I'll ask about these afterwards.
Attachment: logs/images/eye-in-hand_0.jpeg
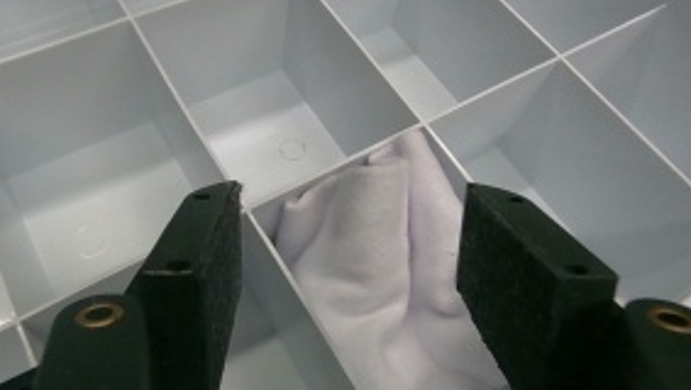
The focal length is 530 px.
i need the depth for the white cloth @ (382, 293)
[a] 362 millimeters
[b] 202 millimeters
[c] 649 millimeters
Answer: b
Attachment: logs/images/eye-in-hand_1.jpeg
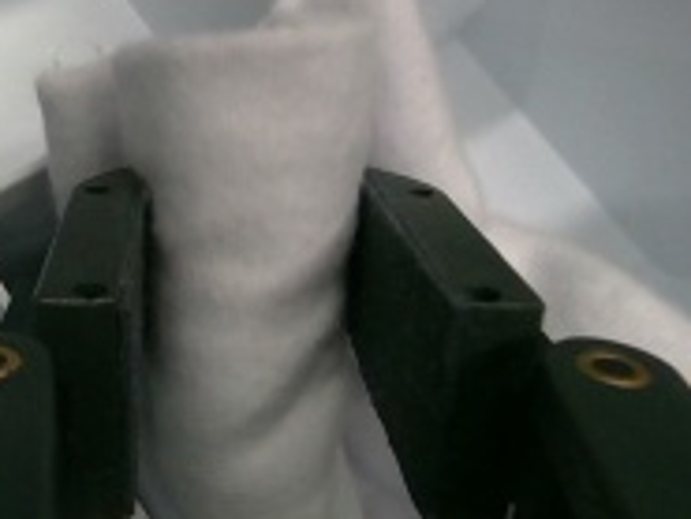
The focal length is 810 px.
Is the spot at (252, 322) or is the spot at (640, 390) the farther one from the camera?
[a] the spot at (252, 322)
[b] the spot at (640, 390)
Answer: a
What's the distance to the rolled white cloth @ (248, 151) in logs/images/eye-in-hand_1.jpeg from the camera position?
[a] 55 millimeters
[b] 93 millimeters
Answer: b
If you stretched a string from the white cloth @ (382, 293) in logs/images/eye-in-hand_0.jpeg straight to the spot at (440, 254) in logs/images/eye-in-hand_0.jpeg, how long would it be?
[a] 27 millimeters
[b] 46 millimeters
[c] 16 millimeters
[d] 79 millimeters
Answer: a
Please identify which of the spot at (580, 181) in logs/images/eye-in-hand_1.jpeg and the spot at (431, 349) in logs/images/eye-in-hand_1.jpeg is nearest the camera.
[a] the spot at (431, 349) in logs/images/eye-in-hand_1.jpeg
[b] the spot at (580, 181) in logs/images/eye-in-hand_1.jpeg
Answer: a
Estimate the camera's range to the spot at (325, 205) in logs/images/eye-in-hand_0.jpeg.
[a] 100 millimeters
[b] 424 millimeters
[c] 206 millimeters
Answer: c
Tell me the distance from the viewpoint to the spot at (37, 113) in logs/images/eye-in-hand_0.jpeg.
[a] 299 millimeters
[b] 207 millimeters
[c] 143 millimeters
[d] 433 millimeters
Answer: b
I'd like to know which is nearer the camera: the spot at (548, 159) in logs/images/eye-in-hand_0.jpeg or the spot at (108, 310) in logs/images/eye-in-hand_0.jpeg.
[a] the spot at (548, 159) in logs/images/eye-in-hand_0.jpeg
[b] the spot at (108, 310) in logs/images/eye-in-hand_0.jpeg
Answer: b
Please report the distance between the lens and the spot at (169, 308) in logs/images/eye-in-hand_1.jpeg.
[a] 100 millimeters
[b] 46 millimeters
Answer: a
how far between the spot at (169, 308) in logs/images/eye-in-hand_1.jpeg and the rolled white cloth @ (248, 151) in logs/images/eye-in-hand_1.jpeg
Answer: 22 millimeters
